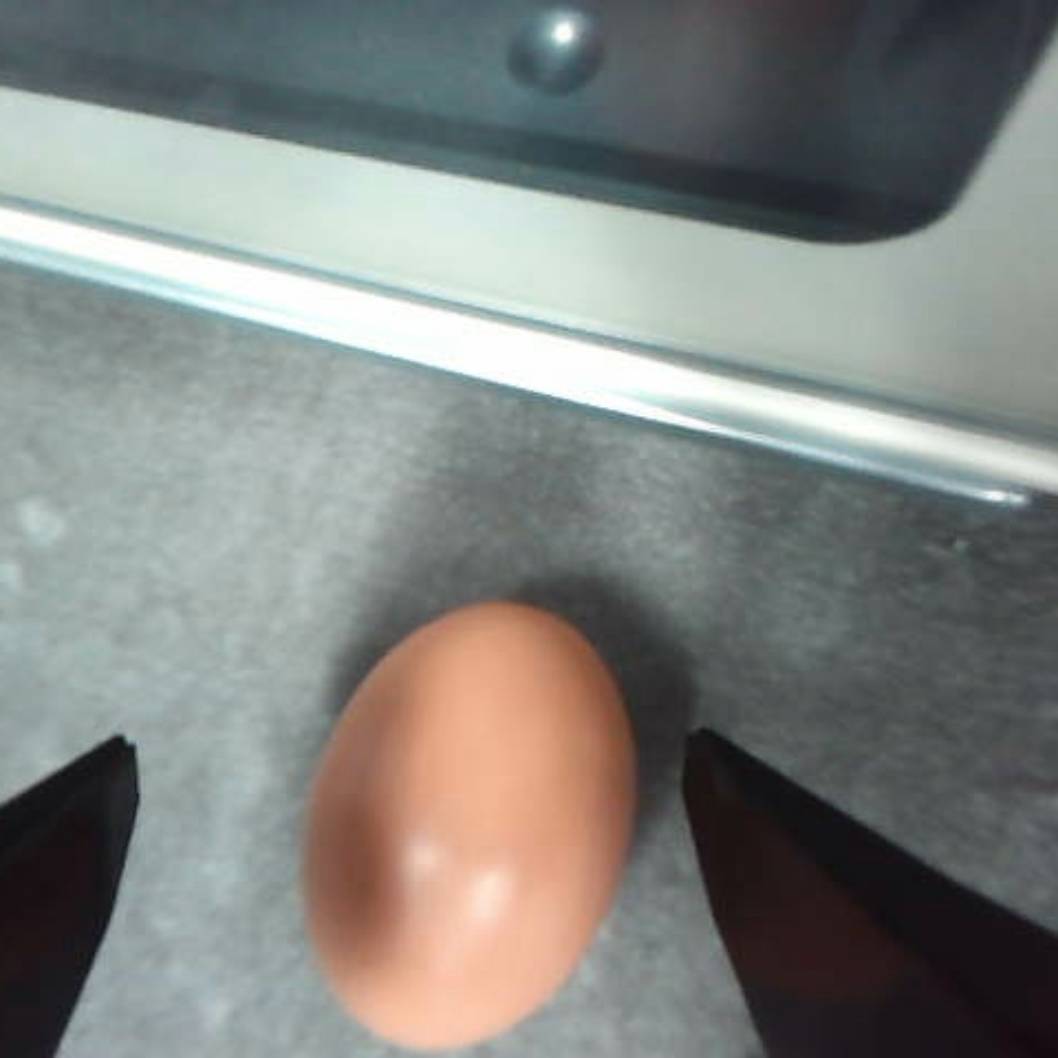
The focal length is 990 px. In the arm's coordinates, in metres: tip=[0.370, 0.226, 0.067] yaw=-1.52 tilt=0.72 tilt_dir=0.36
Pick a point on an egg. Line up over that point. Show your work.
Egg: pixel (470, 823)
Spot straight below the gripper: (427, 768)
Gap right in the image: about 0.006 m
Gap up in the image: about -0.007 m
Image right, in the arm's axes = (cos(yaw), sin(yaw)) = (cos(-1.52), sin(-1.52)) = (0.051, -0.999)
Image up, in the arm's axes = (-sin(yaw), cos(yaw)) = (0.999, 0.051)
Move = gap right * image right + gap up * image up = 0.006 * (0.051, -0.999) + (-0.007) * (0.999, 0.051) = (-0.007, -0.006) m
Target = tip + move = (0.370, 0.226) + (-0.007, -0.006) = (0.363, 0.220) m
Distance to move = sqrt((-0.007)^2 + (-0.006)^2) = 0.009 m
Lined up before moving (within 0.02 m)? 0.009 < 0.02, so yes
